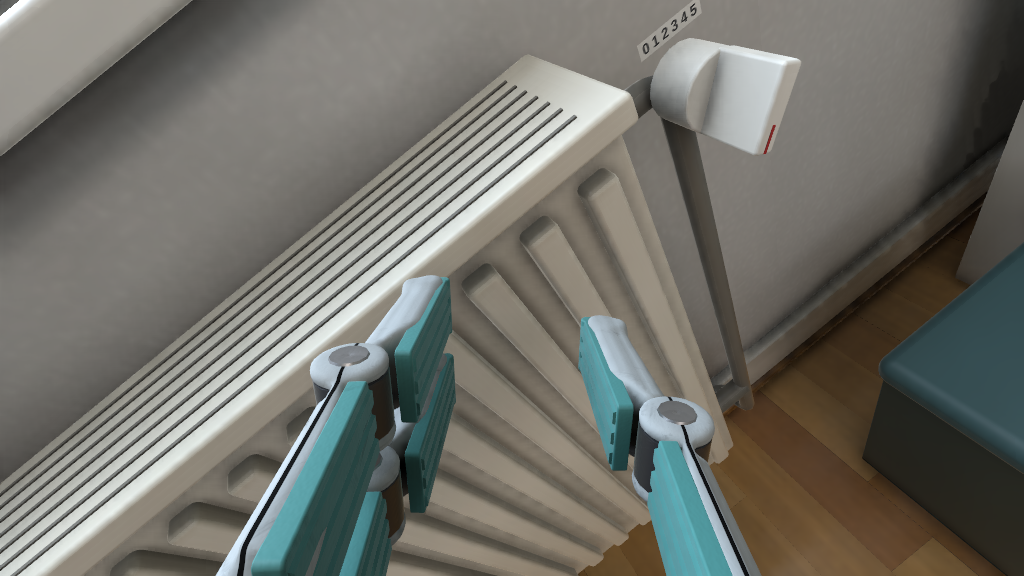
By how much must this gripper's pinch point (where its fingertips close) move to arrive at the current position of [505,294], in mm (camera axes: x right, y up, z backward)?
(-4, 20, -100)

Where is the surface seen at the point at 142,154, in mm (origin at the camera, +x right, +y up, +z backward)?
(-192, 69, -240)

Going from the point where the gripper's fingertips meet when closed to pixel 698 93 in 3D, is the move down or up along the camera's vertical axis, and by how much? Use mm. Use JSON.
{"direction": "up", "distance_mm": 120}

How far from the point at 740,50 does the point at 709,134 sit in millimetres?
40

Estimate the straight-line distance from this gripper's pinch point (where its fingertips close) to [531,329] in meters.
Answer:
0.12

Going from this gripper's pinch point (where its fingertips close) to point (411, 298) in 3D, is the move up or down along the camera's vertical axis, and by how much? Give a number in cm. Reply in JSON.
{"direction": "up", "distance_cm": 2.1}

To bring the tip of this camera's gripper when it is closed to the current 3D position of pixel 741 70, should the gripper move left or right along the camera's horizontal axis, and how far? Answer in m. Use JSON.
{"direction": "right", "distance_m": 0.106}

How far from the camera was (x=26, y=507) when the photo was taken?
0.23m

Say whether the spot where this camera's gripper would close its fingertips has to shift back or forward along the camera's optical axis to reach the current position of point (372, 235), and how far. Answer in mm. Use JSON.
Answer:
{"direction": "forward", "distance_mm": 97}

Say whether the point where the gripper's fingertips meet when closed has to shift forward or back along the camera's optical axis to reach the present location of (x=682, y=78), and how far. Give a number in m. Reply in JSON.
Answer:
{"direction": "forward", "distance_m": 0.098}

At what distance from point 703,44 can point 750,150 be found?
0.195 ft

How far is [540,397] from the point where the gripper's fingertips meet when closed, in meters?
0.19

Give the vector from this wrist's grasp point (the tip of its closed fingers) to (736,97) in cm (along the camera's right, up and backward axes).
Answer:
(10.6, 11.5, -9.0)

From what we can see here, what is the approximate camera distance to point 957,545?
55.5 centimetres

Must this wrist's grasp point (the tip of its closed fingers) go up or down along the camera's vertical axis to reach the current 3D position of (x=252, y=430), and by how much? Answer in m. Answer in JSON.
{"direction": "down", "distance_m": 0.039}

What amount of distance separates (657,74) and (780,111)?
0.06 metres

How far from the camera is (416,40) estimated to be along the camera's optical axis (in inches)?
10.57

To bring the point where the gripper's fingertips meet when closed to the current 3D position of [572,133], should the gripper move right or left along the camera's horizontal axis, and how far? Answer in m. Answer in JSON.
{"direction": "right", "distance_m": 0.025}

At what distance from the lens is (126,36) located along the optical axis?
0.18m

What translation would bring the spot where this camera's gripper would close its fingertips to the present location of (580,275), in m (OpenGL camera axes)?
(0.036, 0.030, -0.117)
